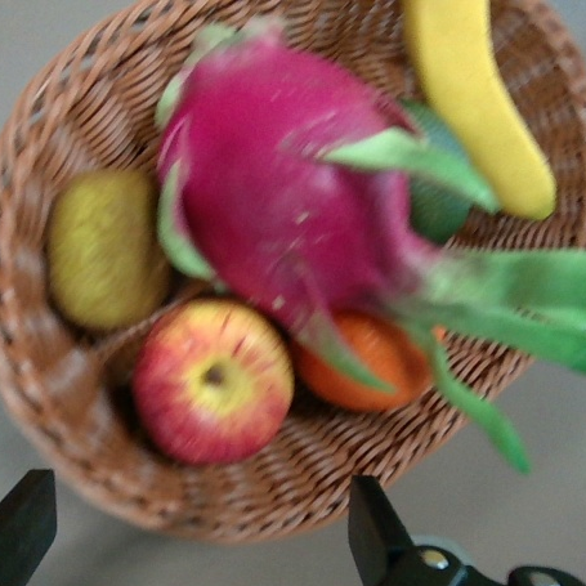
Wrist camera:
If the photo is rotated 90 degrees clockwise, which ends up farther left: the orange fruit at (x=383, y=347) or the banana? the orange fruit
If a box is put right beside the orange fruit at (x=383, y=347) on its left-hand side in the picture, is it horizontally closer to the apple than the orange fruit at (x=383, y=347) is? yes
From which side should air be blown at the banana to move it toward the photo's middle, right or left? right
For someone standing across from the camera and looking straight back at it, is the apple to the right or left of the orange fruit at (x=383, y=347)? right
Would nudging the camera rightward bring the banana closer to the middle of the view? yes
